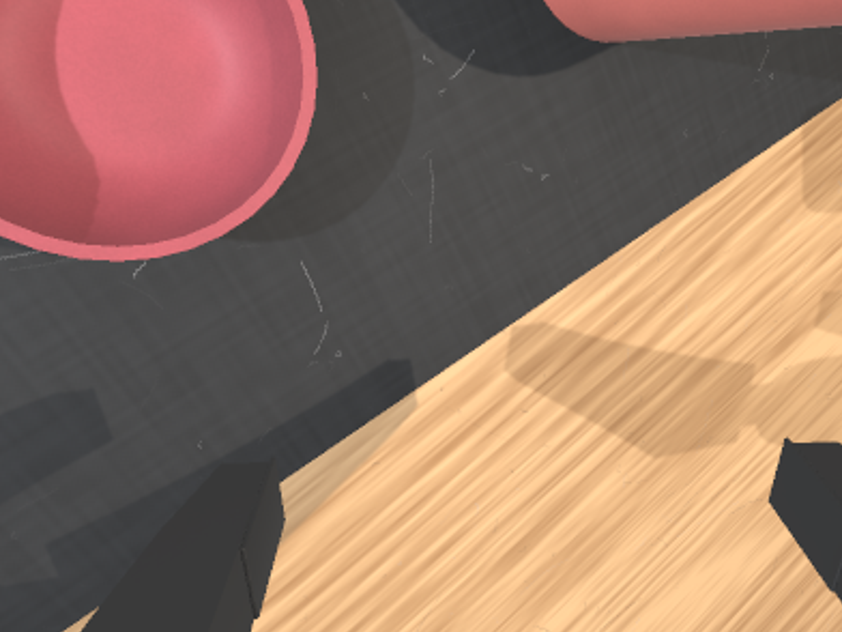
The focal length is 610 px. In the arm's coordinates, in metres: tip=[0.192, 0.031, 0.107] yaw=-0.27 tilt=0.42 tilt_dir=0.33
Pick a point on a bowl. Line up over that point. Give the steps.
Bowl: at (76, 41)
Where the gripper would land: (387, 342)
Gap right in the picture ≈ -0.070 m
Gap up in the picture ≈ 0.080 m
Picture right, in the arm's axes = (cos(yaw), sin(yaw)) = (cos(-0.27), sin(-0.27)) = (0.964, -0.267)
Picture up, in the arm's axes = (-sin(yaw), cos(yaw)) = (0.267, 0.964)
Move = gap right · picture right + gap up · picture up = -0.070 · (0.964, -0.267) + 0.080 · (0.267, 0.964) = (-0.046, 0.096) m
Target = tip + move = (0.192, 0.031) + (-0.046, 0.096) = (0.146, 0.127) m
Length of the move = √((-0.046)² + 0.096²) = 0.106 m
Lined up already (within 0.02 m)? 0.106 ≥ 0.02, so no
